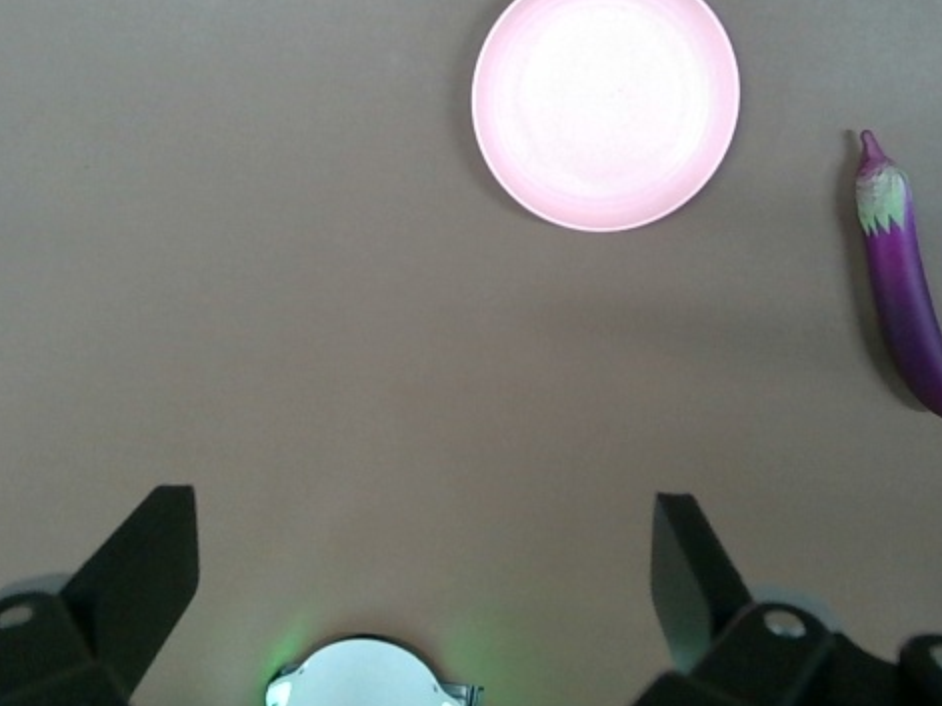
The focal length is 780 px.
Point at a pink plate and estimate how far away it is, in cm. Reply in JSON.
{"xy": [609, 75], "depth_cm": 59.2}
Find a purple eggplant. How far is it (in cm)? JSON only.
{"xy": [901, 295], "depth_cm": 59.6}
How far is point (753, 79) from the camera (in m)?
0.59
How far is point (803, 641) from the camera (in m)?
0.10
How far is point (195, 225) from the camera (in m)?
0.64
